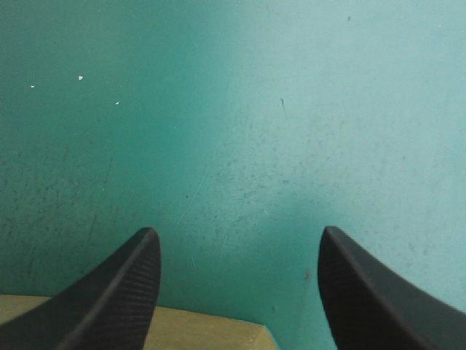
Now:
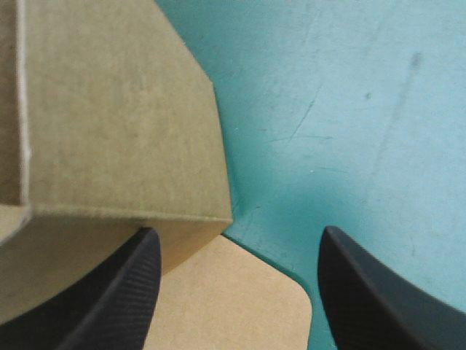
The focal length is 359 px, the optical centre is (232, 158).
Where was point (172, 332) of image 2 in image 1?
out of view
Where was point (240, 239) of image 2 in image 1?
out of view
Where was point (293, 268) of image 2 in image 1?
out of view
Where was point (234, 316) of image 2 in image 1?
out of view
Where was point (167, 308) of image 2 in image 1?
out of view
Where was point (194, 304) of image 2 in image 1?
out of view
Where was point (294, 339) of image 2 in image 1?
out of view
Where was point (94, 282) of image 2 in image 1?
on the gripper
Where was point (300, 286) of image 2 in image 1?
out of view
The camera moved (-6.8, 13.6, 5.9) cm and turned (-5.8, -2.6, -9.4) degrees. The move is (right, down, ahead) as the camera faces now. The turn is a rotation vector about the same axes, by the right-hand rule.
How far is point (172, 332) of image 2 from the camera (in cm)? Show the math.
In image 1: out of view, so can't triangulate
Depth ≈ 26.3 cm
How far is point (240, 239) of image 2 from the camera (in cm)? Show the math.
In image 1: out of view, so can't triangulate
Depth ≈ 25.8 cm
